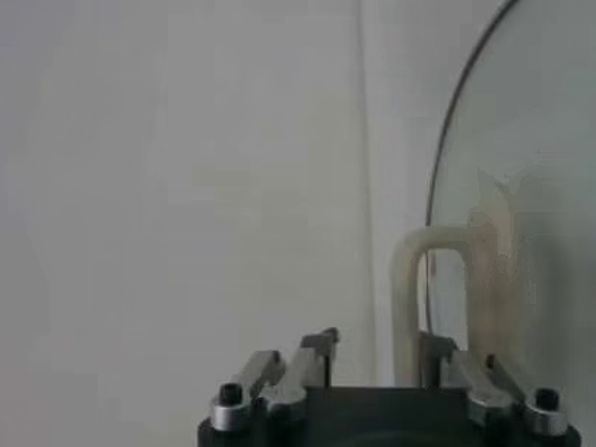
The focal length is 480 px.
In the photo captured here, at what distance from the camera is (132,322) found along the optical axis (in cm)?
52.0

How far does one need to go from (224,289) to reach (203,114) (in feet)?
0.605

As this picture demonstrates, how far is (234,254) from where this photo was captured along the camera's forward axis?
519 millimetres

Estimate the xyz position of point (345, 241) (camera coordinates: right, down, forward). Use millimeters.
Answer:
(52, 20, 518)

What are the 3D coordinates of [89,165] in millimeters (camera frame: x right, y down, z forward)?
(-210, -59, 518)

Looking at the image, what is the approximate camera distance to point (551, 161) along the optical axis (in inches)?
7.69

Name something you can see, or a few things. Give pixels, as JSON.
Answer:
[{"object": "handle", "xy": [436, 268]}]

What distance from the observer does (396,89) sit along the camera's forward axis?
39.5 cm

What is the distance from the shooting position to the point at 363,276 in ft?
1.696

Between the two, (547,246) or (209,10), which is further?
(209,10)

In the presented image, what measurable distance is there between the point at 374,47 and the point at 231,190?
0.673ft

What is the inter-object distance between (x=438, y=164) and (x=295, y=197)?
0.224 m

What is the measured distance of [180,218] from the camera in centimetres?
51.8

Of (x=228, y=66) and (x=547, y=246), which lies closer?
(x=547, y=246)

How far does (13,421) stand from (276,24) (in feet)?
1.604

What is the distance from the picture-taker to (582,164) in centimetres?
17.6

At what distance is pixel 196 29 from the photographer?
516mm
